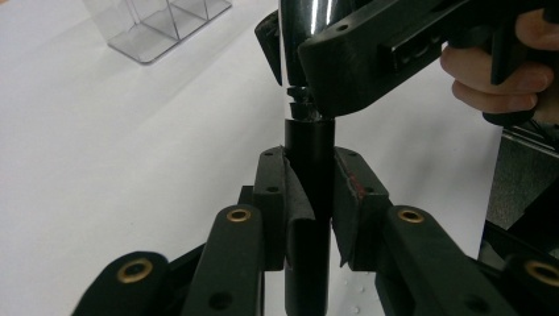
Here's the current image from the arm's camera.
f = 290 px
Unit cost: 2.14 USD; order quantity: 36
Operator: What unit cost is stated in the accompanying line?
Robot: 2.14 USD
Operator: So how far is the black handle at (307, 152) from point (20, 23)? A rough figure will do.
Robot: I get 15 in.
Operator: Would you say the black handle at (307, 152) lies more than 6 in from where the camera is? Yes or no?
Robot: no
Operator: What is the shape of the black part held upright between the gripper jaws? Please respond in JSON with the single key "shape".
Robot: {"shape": "cylindrical"}
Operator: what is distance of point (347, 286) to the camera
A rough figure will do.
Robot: Maybe 6 in.
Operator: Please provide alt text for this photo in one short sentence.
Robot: Black gripper jaws hold a dark object above a white surface.
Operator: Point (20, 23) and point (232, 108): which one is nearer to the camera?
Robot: I'd say point (232, 108).
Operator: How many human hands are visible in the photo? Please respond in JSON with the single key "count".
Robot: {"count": 1}
